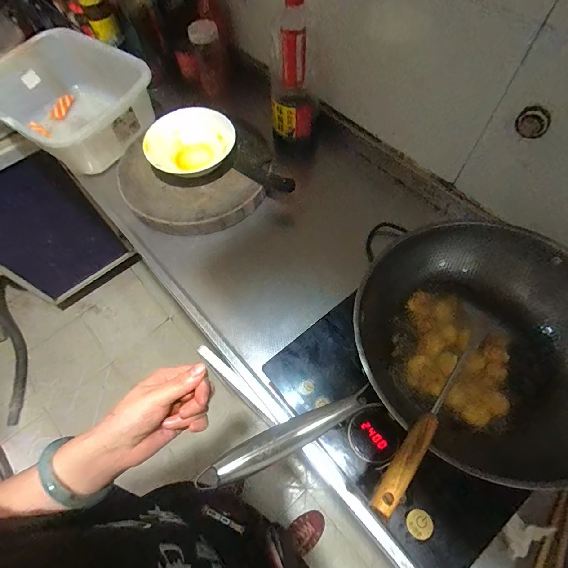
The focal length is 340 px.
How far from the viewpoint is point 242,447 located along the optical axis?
315mm

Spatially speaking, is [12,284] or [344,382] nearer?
[344,382]

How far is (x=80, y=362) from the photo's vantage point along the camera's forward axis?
4.308 ft

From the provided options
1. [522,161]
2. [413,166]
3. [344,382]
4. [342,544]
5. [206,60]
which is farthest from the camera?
[342,544]

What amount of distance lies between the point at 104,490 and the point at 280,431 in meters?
0.170

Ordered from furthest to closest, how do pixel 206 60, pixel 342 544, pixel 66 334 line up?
pixel 66 334 > pixel 342 544 > pixel 206 60

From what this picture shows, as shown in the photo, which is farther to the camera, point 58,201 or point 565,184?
point 58,201

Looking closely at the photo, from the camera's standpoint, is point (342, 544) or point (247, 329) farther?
point (342, 544)

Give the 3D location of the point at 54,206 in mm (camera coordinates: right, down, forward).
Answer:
(-757, -252, 1114)

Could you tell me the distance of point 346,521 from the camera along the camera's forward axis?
43.71 inches

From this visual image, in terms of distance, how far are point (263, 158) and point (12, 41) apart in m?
0.671

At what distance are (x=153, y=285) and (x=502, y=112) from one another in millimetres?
1285

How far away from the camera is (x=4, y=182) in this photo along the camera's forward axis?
98.7 centimetres

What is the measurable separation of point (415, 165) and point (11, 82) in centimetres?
100.8

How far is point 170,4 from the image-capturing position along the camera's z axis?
0.889m

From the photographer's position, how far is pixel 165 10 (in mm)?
901

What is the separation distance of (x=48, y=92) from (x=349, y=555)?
1652 millimetres

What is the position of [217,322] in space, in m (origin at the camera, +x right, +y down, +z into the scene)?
(-0.128, 0.075, 0.647)

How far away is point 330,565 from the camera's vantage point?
1053mm

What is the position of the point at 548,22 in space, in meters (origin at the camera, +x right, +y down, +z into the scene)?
(0.338, -0.333, 0.460)

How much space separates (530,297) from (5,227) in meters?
1.404

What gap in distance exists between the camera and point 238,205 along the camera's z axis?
0.685m

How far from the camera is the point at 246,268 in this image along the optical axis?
71.0 cm
